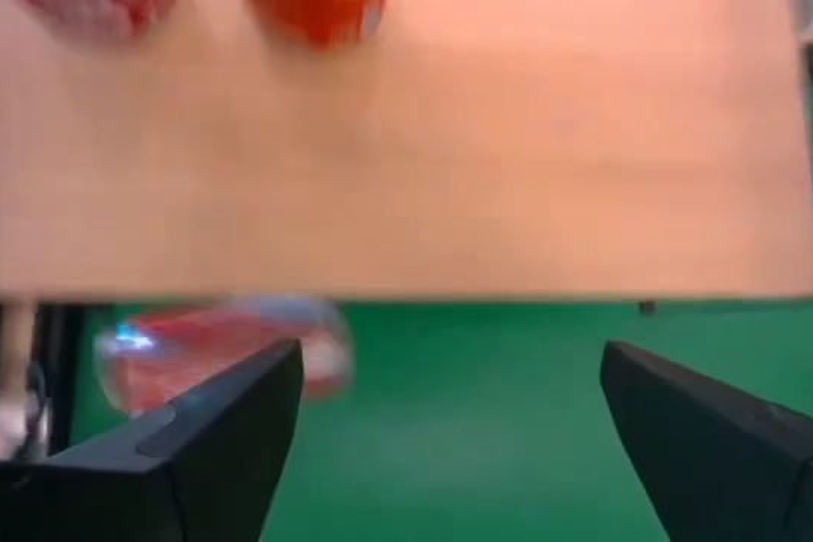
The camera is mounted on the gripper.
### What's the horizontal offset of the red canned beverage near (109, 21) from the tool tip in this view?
Left 0.139 m

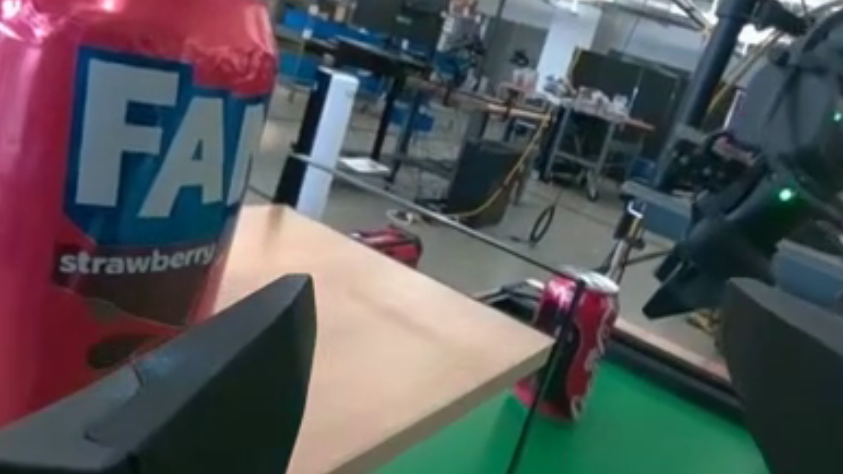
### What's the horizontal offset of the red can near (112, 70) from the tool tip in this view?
Left 0.073 m

